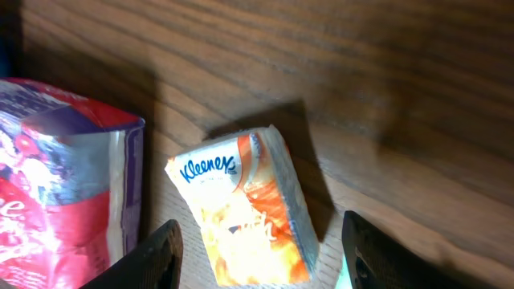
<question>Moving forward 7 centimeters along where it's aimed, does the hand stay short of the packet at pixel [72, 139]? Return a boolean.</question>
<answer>False</answer>
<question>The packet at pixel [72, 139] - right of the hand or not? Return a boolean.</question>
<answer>False</answer>
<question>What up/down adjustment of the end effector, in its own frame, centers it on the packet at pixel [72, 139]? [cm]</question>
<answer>up by 2.3</answer>
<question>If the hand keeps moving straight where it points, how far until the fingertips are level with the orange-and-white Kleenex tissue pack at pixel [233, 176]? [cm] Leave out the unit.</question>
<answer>2.3</answer>
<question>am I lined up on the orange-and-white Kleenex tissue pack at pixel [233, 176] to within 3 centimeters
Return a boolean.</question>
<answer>True</answer>
